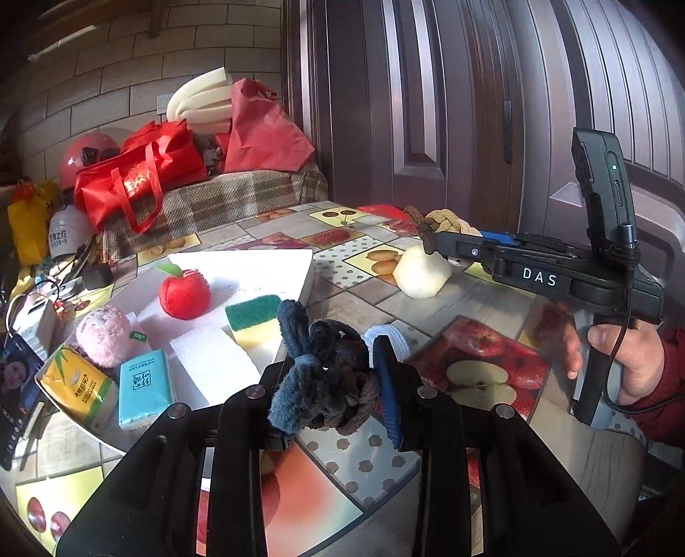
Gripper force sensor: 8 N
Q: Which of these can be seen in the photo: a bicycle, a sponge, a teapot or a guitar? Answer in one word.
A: Sponge
Q: How far is the point at pixel column 185, row 294 from me, looking through this camera? Roughly is fine.
A: about 10 in
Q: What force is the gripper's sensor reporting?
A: 8 N
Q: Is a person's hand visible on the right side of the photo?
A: Yes, a hand is holding a black device on the right.
Q: Give an estimate of the distance between the point at column 143, row 121 and the point at pixel column 185, row 294. Roughly is fine.
A: about 37 in
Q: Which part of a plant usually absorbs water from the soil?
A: The roots
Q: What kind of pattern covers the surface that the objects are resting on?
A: The surface has a patchwork of tile-like squares, some printed with pictures of fruit.
